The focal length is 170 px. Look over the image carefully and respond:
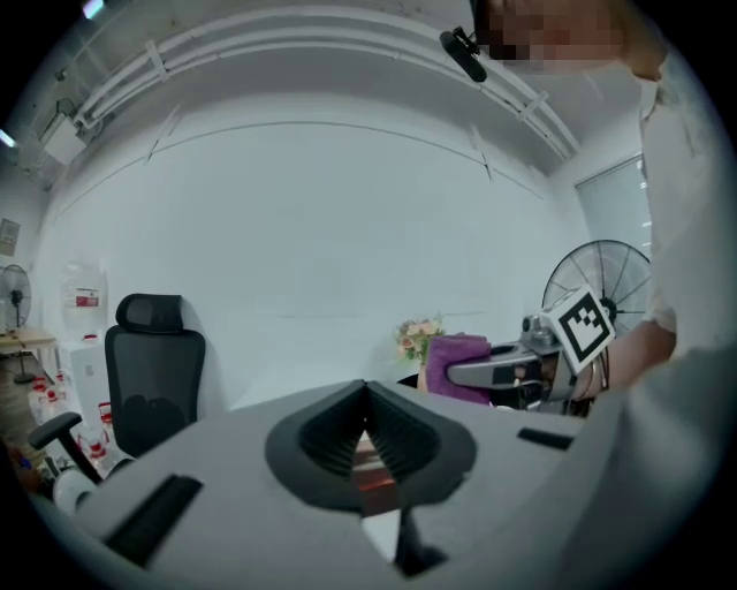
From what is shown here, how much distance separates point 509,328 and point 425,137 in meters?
1.34

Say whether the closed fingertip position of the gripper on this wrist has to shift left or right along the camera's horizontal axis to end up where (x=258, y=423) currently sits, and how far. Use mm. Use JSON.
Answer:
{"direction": "left", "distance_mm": 50}

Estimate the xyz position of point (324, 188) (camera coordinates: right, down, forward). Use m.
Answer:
(-0.202, -0.490, 0.710)

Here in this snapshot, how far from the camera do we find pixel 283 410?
0.06m

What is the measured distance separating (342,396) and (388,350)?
0.67 m

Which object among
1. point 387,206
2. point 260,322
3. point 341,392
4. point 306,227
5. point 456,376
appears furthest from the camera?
point 387,206

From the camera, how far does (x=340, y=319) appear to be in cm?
68.5

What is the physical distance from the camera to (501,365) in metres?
0.14

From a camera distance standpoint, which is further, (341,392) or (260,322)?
(260,322)

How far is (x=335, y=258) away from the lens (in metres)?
0.70

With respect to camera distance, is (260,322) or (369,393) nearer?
(369,393)

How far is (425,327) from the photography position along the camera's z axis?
0.52 m

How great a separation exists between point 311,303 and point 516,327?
121.0cm

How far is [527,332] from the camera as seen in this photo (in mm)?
167

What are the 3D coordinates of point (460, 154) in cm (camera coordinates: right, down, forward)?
(63.8, -97.7, 92.8)

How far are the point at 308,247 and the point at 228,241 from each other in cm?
35.6

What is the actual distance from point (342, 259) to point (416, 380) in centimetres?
59.7

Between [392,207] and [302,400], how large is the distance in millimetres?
852

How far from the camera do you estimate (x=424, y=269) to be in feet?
2.56

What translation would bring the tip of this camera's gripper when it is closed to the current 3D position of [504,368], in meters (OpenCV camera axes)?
(0.129, 0.020, 0.030)

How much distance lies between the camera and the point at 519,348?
6.53 inches

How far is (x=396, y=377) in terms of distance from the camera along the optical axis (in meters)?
0.72

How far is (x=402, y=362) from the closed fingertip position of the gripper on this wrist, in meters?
0.68

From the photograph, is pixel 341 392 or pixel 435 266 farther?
pixel 435 266

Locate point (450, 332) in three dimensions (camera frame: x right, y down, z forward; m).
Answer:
(0.402, 0.182, 0.788)

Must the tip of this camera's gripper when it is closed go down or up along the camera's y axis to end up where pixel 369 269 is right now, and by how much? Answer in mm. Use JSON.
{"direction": "up", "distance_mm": 164}

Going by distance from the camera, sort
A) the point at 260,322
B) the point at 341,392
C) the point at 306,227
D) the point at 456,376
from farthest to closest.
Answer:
the point at 306,227, the point at 260,322, the point at 456,376, the point at 341,392
